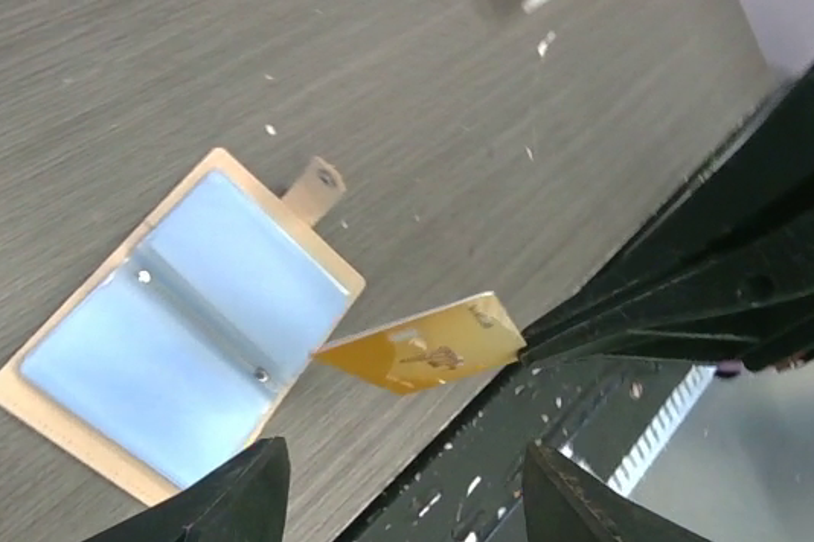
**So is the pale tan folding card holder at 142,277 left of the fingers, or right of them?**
Left

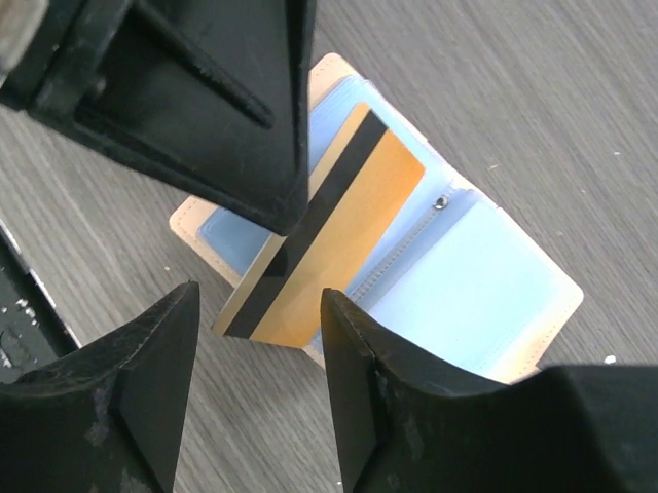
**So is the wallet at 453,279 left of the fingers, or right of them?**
Right

